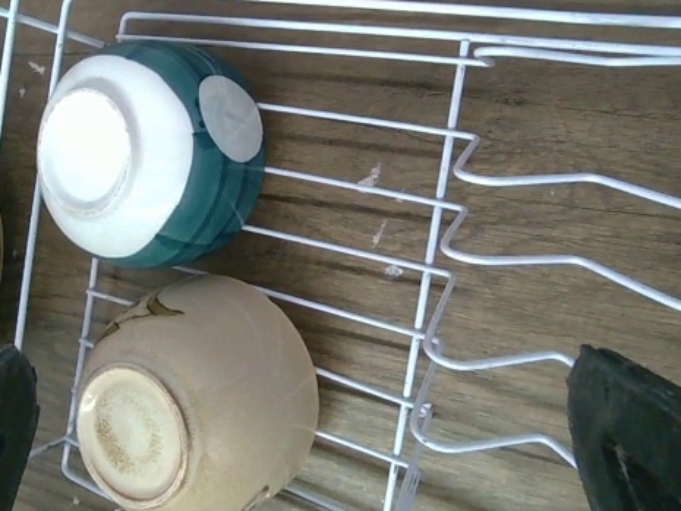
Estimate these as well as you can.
Q: Horizontal position check: is the bowl at (151,131) right or left of the dish rack at (469,51) in the image?
A: Left.
Q: Is the bowl at (151,131) wider than 25 centimetres in width?
A: No.
Q: If the dish rack at (469,51) were slid to the bowl at (151,131), which way would it move in the image, down or up?
A: Down.
